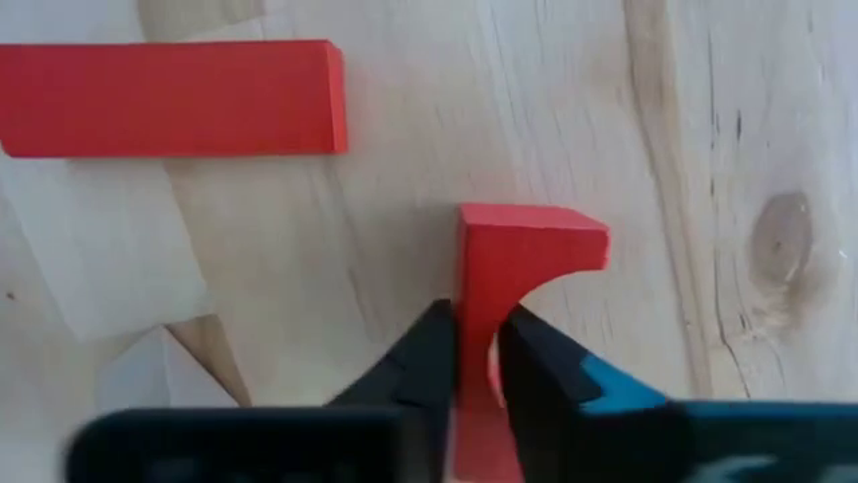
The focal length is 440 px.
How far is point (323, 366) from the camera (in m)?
0.124
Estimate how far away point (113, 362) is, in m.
0.123
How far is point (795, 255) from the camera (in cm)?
11.8
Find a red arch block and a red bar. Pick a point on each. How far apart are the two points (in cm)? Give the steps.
Red arch block: pixel (528, 243), depth ≈ 8.5 cm
Red bar: pixel (216, 98), depth ≈ 9.4 cm
Gap in the image plane ≈ 7.3 cm
Depth gap = 9.4 - 8.5 = 0.9 cm
Distance = √(gap in the image plane² + depth gap²) = √(7.3² + 0.9²) = 7.4 cm
